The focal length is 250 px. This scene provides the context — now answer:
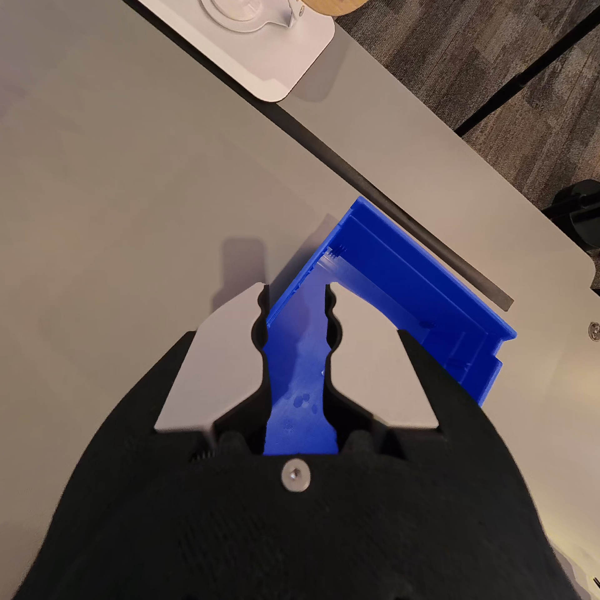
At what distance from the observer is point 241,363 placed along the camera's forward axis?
81 millimetres

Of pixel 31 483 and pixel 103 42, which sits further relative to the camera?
pixel 103 42

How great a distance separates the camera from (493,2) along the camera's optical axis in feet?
4.586

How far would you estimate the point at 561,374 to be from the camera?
403 millimetres

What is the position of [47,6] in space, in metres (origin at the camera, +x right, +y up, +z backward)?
(-0.270, 0.314, -0.269)

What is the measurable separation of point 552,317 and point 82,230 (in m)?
0.655

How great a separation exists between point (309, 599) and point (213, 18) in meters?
0.474

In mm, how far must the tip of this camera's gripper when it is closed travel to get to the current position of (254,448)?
227

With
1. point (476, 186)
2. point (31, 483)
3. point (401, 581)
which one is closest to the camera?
point (401, 581)

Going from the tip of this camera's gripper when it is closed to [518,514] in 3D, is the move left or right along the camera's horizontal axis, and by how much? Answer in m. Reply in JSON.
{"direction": "right", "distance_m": 0.043}

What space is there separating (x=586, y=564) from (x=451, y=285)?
1.932 feet

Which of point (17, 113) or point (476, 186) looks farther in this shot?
point (476, 186)

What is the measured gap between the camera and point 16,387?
0.245 m

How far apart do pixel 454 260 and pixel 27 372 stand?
20.58 inches

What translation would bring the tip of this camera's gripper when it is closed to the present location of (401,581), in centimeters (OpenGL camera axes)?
(1.7, -4.9, 10.7)

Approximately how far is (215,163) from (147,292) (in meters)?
0.169

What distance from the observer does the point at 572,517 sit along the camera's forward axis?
0.421 m

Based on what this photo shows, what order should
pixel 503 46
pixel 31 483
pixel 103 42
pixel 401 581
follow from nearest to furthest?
pixel 401 581 < pixel 31 483 < pixel 103 42 < pixel 503 46

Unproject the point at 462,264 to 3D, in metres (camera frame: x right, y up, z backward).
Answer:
(0.239, 0.052, -0.370)

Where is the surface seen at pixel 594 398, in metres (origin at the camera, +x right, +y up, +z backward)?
(0.518, -0.173, -0.442)

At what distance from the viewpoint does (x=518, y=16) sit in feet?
4.706

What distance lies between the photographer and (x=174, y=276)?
0.283m

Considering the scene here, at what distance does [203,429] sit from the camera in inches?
2.46

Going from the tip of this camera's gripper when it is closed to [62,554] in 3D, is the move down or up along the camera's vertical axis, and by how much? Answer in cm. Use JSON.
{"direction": "down", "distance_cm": 5.0}

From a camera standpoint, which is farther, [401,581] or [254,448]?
[254,448]

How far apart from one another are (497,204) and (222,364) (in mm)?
484

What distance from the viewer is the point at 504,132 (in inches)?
52.85
